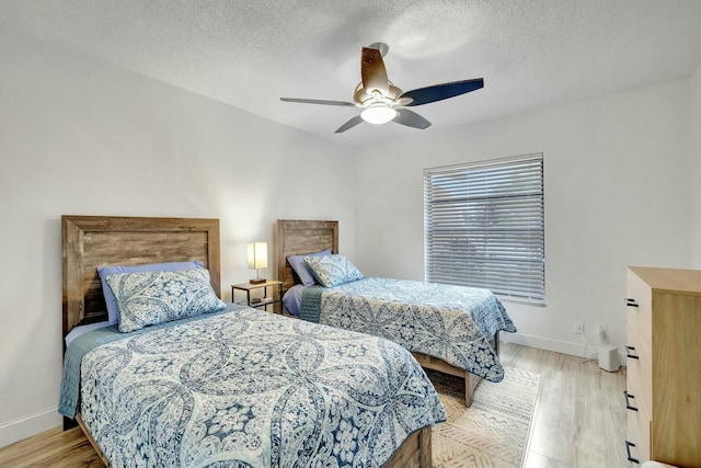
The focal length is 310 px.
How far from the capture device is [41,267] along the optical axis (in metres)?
2.07

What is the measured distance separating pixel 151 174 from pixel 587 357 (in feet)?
14.4

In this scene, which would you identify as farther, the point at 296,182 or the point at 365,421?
the point at 296,182

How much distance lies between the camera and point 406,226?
14.1 ft

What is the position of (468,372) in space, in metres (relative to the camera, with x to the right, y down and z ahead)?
(0.88, 1.03, 2.31)

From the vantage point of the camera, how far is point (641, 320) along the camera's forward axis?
1.19 meters

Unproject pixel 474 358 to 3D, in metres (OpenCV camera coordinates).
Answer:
(0.92, 0.92, 2.28)

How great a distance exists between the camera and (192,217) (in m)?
2.87

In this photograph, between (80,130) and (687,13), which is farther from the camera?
(80,130)

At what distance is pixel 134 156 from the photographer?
98.2 inches

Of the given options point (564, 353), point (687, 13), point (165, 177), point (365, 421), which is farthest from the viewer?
point (564, 353)

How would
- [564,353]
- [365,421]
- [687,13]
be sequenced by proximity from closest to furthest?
[365,421] < [687,13] < [564,353]

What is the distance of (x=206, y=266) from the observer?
288 cm

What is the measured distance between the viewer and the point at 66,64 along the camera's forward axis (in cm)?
217

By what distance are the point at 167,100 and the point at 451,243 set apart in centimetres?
340

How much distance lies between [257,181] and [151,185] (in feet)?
3.53

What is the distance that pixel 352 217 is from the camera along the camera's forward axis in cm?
478

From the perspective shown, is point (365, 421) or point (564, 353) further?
point (564, 353)

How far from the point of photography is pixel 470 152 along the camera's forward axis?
3744mm

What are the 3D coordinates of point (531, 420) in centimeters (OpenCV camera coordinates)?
(125, 128, 213)

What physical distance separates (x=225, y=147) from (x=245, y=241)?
0.99 metres

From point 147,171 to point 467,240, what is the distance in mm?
3432

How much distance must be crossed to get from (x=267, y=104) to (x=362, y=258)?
257 centimetres
